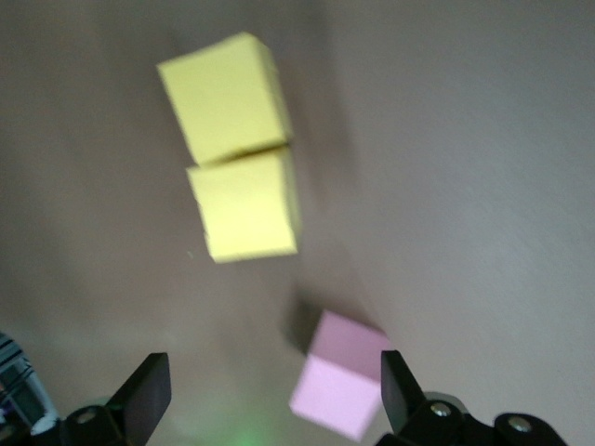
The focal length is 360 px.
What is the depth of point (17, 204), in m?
0.359
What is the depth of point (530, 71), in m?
0.227
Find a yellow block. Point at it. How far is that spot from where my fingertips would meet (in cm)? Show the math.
Where the fingertips would meet: pixel (275, 355), depth ≈ 16.4 cm
Yellow block: pixel (221, 87), depth ≈ 21.3 cm
Forward = object depth - fingertip depth = 21.3 - 16.4 = 4.9 cm
Right of the fingertips ≈ -3.5 cm
Down from the fingertips ≈ -14.1 cm
Straight-line distance = √(forward² + right² + down²) = √(4.9² + (-3.5)² + (-14.1)²) = 15.3 cm
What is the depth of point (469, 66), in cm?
23.4
